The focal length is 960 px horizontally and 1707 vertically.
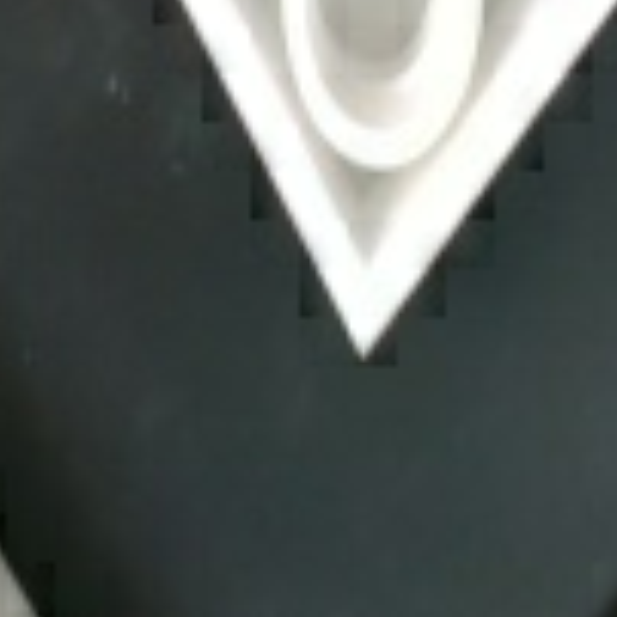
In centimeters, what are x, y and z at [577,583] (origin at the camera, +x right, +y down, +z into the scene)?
(5.8, 3.3, 20.7)

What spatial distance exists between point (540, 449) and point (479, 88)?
0.193 feet

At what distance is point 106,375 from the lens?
0.655 feet

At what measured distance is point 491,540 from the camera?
206 mm

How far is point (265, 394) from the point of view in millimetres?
200

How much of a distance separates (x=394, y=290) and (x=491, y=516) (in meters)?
0.055

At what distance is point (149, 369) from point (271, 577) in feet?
0.119

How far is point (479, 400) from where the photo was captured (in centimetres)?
20.0

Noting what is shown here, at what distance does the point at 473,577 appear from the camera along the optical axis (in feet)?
0.680

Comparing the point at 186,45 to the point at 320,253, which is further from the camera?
the point at 186,45

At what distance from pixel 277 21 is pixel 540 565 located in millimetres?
87

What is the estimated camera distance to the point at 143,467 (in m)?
0.203

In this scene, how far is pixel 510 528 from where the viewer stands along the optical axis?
20.5 centimetres

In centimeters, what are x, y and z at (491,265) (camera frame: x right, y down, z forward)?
(3.7, -0.5, 19.4)

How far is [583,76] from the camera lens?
7.36 inches

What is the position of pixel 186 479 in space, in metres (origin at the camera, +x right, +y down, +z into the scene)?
(-0.025, 0.020, 0.204)

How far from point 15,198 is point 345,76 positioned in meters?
0.069

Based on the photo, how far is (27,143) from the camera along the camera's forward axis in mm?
191

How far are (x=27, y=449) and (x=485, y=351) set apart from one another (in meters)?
0.095

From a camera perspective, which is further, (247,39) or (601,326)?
(601,326)
